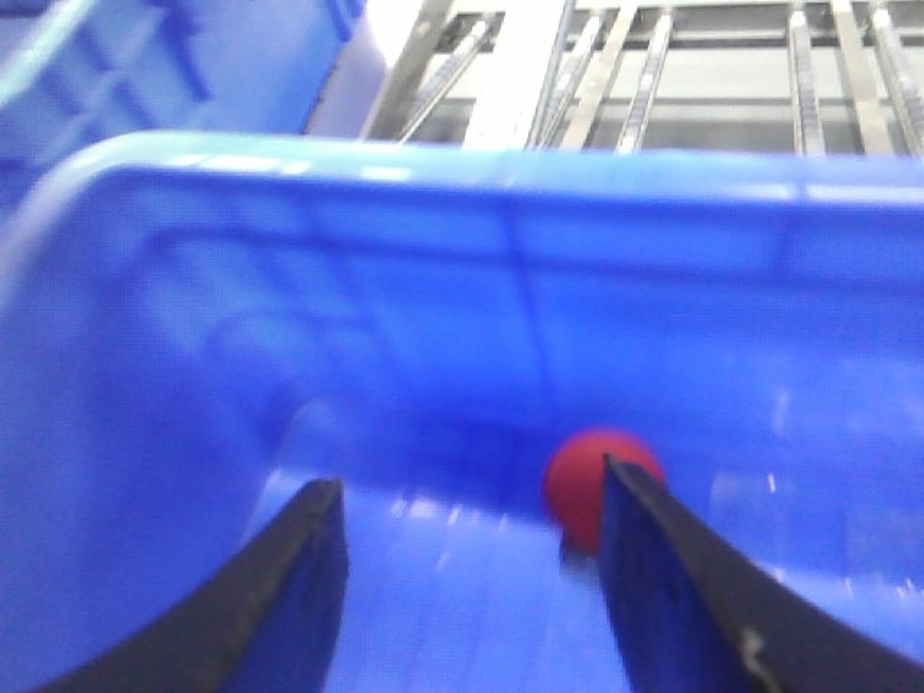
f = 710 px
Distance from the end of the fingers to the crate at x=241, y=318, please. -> roughly 17.7 centimeters
